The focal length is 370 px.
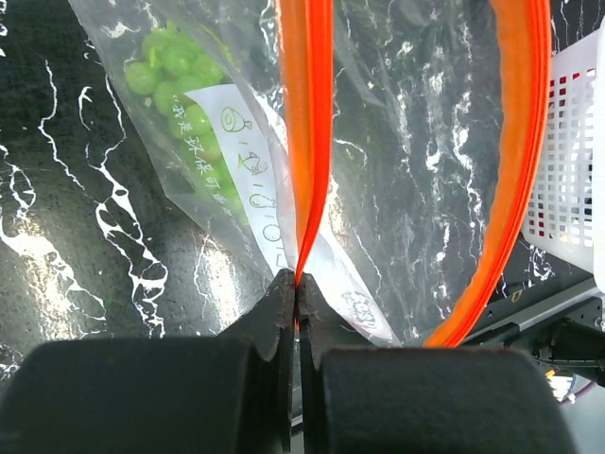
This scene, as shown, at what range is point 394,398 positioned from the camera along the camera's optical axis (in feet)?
0.107

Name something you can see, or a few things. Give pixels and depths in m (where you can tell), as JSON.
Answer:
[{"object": "white label", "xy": [248, 174], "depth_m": 0.286}, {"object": "clear zip-top bag", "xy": [406, 142]}]

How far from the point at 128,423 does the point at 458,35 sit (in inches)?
17.04

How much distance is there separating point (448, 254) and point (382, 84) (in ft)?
0.624

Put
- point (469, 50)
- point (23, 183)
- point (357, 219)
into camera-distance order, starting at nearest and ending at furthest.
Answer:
point (23, 183), point (357, 219), point (469, 50)

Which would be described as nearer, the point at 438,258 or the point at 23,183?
the point at 23,183

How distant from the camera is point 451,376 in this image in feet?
0.111

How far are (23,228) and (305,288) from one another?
0.212 m

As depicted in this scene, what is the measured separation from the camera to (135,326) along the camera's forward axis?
26.9cm

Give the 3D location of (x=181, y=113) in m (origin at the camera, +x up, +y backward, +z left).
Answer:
(0.084, -0.263, 0.087)

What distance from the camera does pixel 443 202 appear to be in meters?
0.384

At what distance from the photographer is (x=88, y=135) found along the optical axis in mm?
242

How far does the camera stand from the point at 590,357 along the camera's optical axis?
430 millimetres

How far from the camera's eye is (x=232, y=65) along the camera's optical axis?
10.90 inches

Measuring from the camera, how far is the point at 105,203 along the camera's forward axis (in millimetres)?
251

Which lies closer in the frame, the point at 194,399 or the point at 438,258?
the point at 194,399

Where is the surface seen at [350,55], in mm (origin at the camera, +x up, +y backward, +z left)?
(152, -318, -40)

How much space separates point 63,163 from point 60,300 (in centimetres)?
9.2
